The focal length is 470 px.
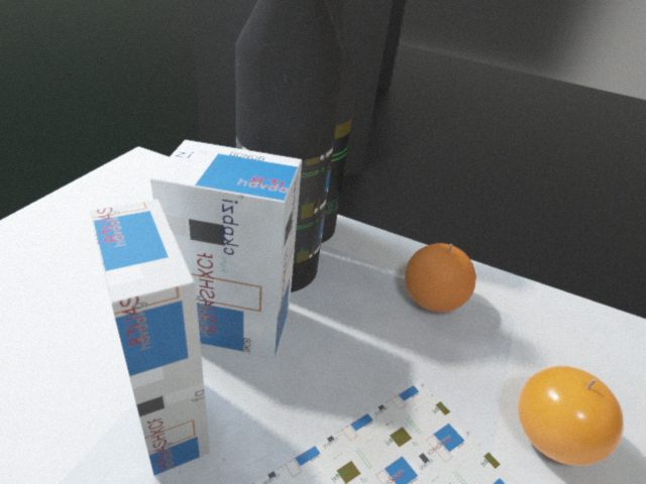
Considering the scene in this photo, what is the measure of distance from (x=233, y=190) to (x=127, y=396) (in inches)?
7.63

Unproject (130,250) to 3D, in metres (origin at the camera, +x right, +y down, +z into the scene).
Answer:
(-0.104, 0.005, 0.252)

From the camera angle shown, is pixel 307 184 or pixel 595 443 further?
pixel 307 184

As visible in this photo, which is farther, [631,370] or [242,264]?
[631,370]

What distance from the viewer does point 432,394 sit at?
1.327 ft

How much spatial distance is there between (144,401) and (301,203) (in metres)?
0.211

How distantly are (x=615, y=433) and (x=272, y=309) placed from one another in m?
0.267

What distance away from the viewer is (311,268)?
48.5 centimetres

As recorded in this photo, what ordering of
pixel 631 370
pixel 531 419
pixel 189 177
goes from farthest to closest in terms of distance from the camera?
pixel 631 370
pixel 531 419
pixel 189 177

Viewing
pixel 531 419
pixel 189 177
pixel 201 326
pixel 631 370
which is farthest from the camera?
pixel 631 370

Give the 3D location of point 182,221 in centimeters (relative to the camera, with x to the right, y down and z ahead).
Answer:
(-10.2, -1.5, 33.9)

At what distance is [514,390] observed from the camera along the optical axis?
41.7 cm

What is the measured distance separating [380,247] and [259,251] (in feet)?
0.808

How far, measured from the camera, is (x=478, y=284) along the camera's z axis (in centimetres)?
52.7

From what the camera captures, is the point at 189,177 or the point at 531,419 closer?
the point at 189,177

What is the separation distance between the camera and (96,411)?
1.183ft

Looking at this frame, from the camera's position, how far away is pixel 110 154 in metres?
2.324

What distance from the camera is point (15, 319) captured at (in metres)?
0.422

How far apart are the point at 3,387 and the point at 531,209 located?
2.373 meters

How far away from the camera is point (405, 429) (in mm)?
376

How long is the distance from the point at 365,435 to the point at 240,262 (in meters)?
0.168

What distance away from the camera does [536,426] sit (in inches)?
13.67

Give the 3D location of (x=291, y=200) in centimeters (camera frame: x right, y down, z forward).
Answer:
(-2.4, -3.1, 34.5)
